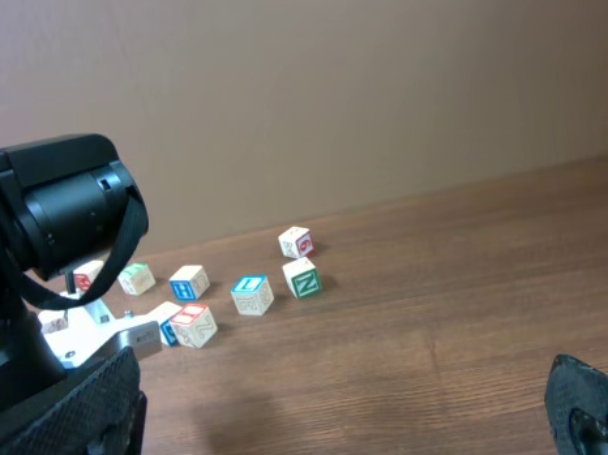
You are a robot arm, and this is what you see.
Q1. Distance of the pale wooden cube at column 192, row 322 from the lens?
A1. 40.9 centimetres

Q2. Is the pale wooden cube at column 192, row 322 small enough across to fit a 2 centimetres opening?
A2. no

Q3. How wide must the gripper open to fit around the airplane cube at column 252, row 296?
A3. 3.8 centimetres

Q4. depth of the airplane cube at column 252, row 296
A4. 43.6 centimetres

